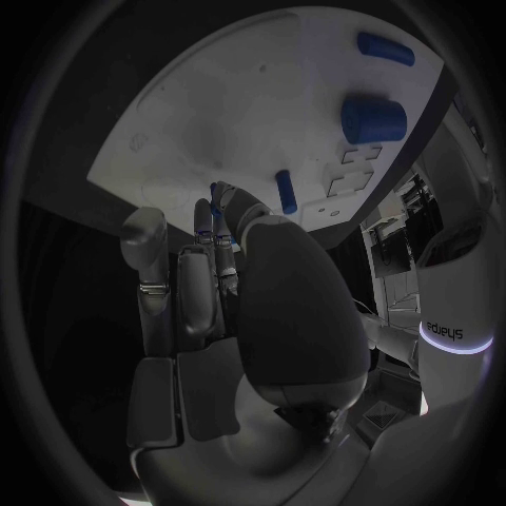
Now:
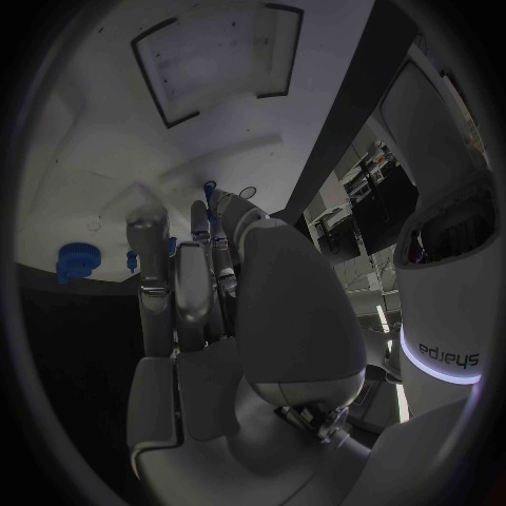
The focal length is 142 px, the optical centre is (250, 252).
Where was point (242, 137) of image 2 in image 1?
[341, 192]
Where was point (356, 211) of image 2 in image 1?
[409, 224]
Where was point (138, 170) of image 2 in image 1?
[299, 200]
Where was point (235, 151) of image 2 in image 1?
[337, 198]
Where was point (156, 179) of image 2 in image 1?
[303, 204]
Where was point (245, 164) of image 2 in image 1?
[339, 202]
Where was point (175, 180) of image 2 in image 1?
[310, 206]
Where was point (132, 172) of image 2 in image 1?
[297, 200]
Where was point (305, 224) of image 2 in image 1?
[360, 230]
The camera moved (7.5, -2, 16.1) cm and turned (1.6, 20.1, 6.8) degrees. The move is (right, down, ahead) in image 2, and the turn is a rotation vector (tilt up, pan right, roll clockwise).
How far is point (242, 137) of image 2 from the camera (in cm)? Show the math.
In image 1: (341, 192)
Lens distortion: too large to triangulate
Depth ≈ 9.9 cm
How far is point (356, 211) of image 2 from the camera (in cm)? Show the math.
In image 1: (409, 224)
Lens distortion: too large to triangulate
Depth ≈ 95.7 cm
